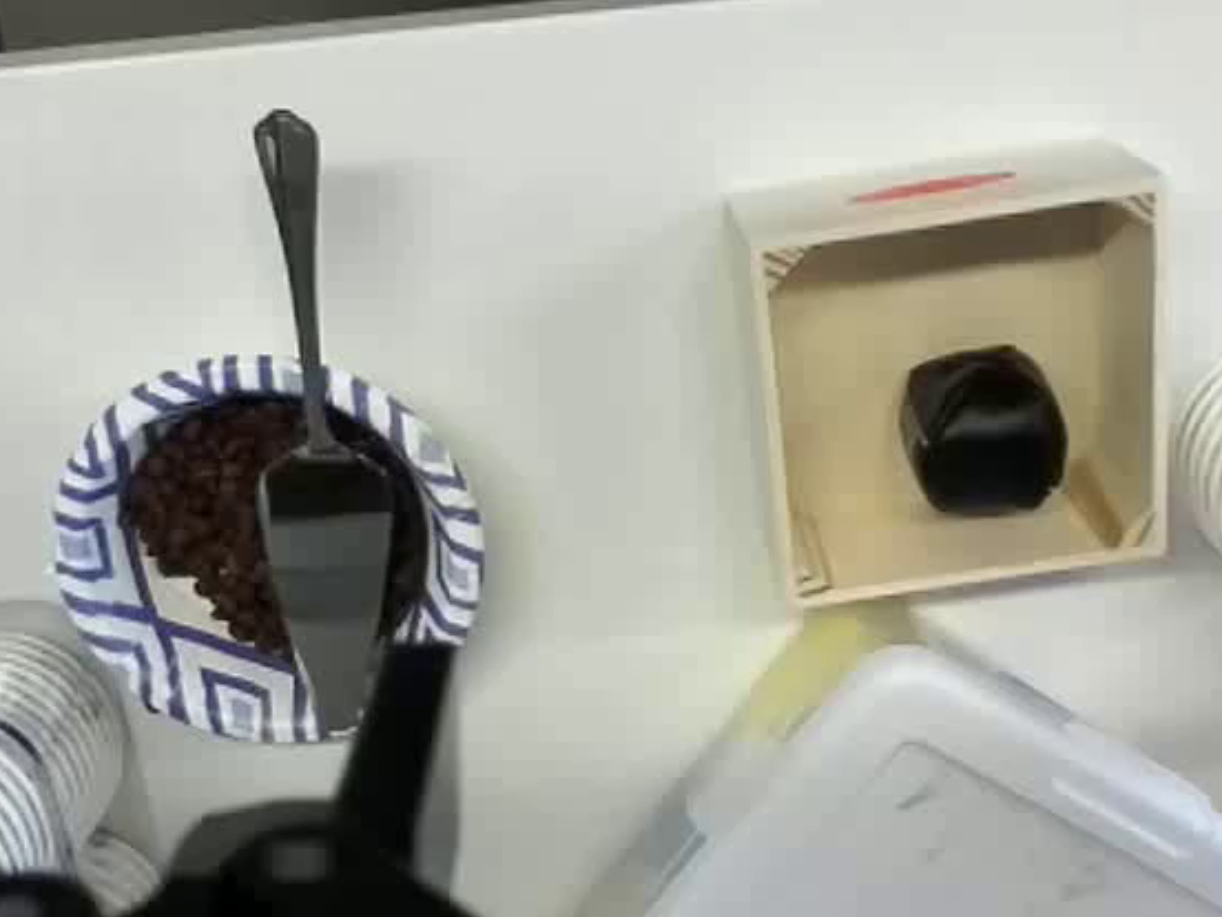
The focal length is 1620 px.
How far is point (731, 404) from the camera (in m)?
0.636
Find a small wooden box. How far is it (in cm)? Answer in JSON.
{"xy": [972, 253], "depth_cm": 59.5}
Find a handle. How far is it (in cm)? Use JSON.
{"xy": [282, 131], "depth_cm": 56.2}
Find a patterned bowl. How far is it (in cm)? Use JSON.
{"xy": [204, 681], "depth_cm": 65.5}
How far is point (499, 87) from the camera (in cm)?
58.9
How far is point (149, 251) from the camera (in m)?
0.612
